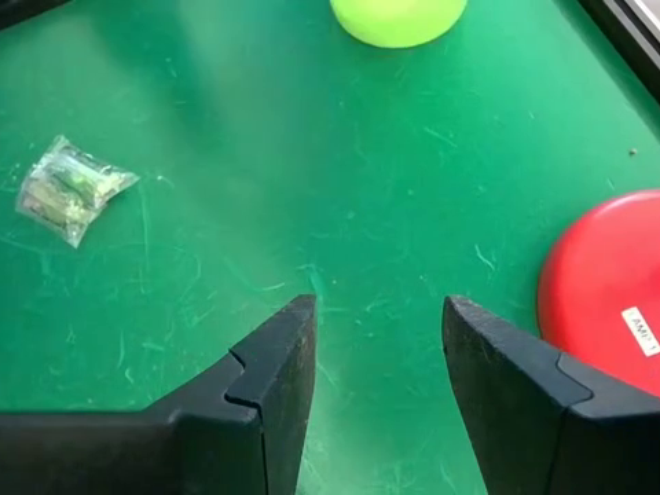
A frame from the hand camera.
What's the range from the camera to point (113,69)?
38.1 centimetres

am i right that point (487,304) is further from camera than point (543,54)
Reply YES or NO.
NO

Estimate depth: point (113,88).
37.5 centimetres

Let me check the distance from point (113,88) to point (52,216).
11.7 centimetres

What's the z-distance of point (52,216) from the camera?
33.8 centimetres

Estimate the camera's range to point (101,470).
3.7 centimetres

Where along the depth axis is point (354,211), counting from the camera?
31.1 centimetres

